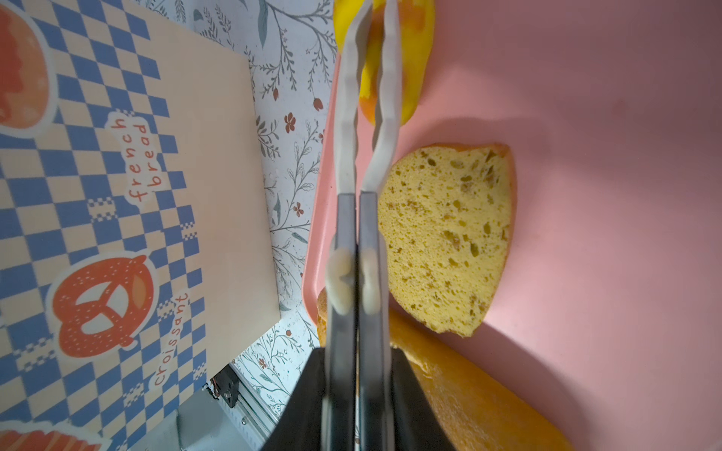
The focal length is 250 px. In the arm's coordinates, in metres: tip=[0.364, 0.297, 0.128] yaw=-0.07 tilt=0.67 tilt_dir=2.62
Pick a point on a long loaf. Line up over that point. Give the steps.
Long loaf: pixel (468, 398)
Going straight down, the gripper lands at: (432, 282)
Offset right in the picture: about 0.028 m
Offset up in the picture: about -0.057 m
Picture right, in the arm's axes = (cos(yaw), sin(yaw)) = (cos(-0.07), sin(-0.07)) = (0.998, -0.070)
Picture up, in the arm's axes = (-sin(yaw), cos(yaw)) = (0.070, 0.998)
Move = offset right * picture right + offset up * picture up = 0.028 * (0.998, -0.070) + (-0.057) * (0.070, 0.998) = (0.024, -0.059) m
New position = tip + move = (0.364, 0.297) + (0.024, -0.059) = (0.388, 0.238) m
Length of the move = sqrt(0.024^2 + (-0.059)^2) = 0.064 m
Lined up already (within 0.02 m)? 0.064 >= 0.02, so no
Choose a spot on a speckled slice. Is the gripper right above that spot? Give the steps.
Speckled slice: pixel (445, 238)
Going straight down, the gripper lands at: (432, 282)
Offset right in the picture: about 0.006 m
Offset up in the picture: about 0.028 m
Picture right, in the arm's axes = (cos(yaw), sin(yaw)) = (cos(-0.07), sin(-0.07)) = (0.998, -0.070)
Picture up, in the arm's axes = (-sin(yaw), cos(yaw)) = (0.070, 0.998)
Move = offset right * picture right + offset up * picture up = 0.006 * (0.998, -0.070) + 0.028 * (0.070, 0.998) = (0.008, 0.028) m
New position = tip + move = (0.364, 0.297) + (0.008, 0.028) = (0.372, 0.325) m
Length of the move = sqrt(0.008^2 + 0.028^2) = 0.029 m
Lined up (within 0.02 m)? 0.029 >= 0.02, so no
